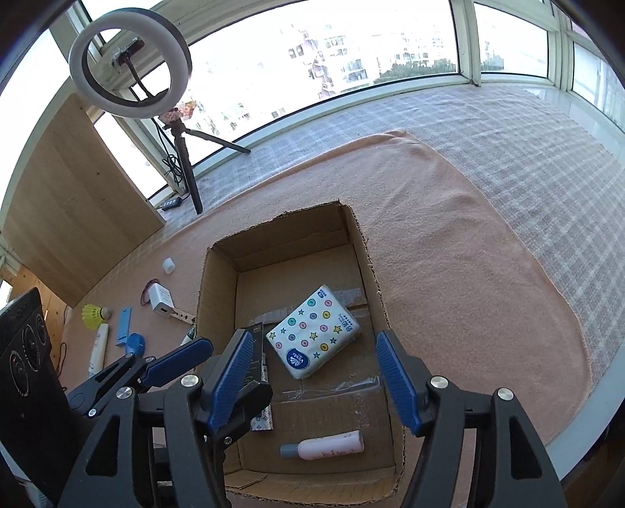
Need depth of the white tissue pack at pixel [312, 332] from the camera. [cm] 20.9
I want to know how far the pink bottle at pixel [324, 446] is from the camera. [cm] 16.1
Determine the distance from the open cardboard box at pixel [219, 289] to the white tissue pack at pixel [312, 332]. [cm] 12.5
